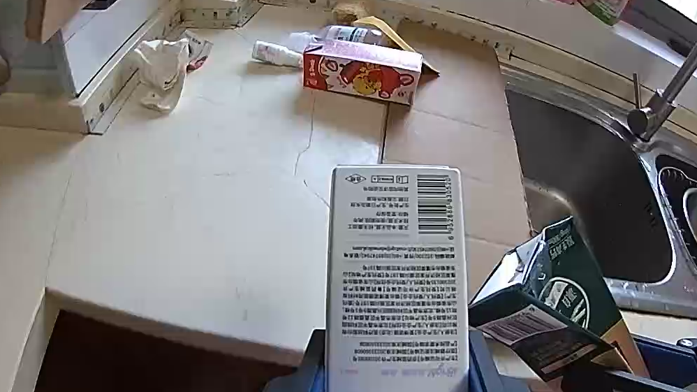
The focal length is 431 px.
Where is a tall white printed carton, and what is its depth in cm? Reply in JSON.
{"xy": [395, 320], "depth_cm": 10.5}
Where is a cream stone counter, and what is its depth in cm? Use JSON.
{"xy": [183, 215], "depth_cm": 35.7}
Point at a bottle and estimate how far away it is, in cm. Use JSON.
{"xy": [277, 52], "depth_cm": 49.4}
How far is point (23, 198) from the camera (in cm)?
31.7
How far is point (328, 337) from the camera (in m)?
0.103
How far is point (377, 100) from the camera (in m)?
0.511
